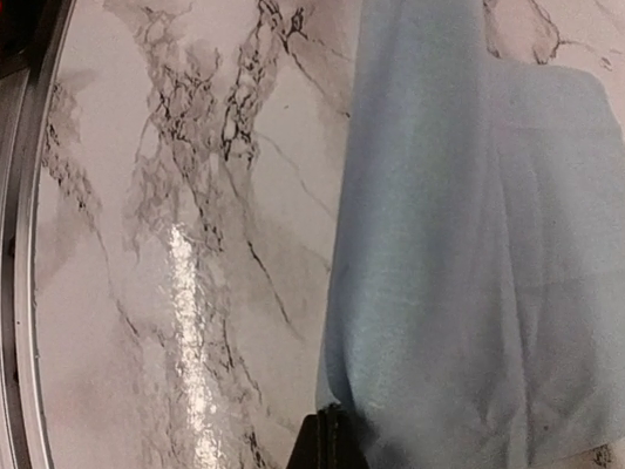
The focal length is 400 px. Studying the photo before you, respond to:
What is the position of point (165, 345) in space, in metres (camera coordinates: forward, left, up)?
(0.110, 0.043, -0.032)

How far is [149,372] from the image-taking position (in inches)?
4.27

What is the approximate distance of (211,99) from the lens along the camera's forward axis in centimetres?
13.2

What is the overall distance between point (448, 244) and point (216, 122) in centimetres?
8.4

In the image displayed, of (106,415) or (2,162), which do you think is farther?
(2,162)

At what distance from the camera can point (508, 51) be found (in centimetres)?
13.4

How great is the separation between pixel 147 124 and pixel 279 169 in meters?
0.052

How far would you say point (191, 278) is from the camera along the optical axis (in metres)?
0.116

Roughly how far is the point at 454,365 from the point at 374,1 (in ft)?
0.321

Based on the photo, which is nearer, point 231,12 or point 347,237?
point 347,237

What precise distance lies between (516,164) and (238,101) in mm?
96

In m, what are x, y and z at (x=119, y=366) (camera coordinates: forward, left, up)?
(0.109, 0.059, -0.040)

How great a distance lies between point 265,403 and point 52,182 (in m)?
0.108

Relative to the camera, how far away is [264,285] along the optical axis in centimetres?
11.4

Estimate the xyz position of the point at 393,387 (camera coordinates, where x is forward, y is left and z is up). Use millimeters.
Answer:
(101, -21, -40)

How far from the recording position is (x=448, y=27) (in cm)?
9.0

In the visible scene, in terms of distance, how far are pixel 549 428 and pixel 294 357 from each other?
80 mm

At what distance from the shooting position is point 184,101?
13.3 cm

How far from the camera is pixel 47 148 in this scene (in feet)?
0.432

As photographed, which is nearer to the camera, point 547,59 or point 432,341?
point 432,341

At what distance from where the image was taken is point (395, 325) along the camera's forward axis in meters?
0.104
